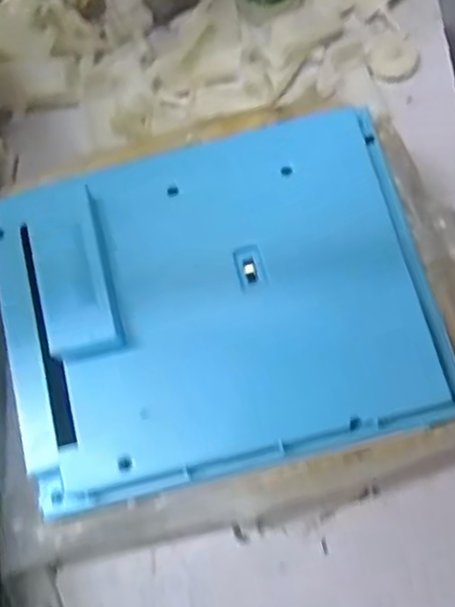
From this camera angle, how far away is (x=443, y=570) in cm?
27.7

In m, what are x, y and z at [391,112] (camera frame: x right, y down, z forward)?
(0.080, -0.093, 0.336)

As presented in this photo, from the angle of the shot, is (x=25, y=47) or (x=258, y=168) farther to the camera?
(x=25, y=47)

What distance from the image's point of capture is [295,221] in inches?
10.06

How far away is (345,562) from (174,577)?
71mm

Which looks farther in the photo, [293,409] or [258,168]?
[258,168]

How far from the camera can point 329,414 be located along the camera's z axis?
0.239m

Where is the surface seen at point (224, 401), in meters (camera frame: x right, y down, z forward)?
(-0.001, 0.035, 0.240)

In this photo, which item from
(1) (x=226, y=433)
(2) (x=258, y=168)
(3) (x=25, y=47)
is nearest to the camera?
(1) (x=226, y=433)

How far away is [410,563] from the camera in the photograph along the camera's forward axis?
0.278 meters

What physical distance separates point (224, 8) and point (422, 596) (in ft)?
0.934

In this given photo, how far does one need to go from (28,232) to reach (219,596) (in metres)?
0.166

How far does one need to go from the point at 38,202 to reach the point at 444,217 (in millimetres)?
166

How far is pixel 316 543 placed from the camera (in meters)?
0.281

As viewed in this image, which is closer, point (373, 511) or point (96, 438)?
point (96, 438)

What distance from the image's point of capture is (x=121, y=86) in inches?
13.26

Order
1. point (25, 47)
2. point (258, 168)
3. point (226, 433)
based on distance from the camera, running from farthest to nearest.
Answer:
point (25, 47) → point (258, 168) → point (226, 433)

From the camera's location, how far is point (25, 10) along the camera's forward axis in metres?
0.326

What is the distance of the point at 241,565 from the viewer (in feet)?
0.919

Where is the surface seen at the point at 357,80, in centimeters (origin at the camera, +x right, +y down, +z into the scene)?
(6.4, -10.9, 33.5)

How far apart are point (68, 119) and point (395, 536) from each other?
0.250 meters

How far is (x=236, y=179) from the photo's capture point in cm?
26.4
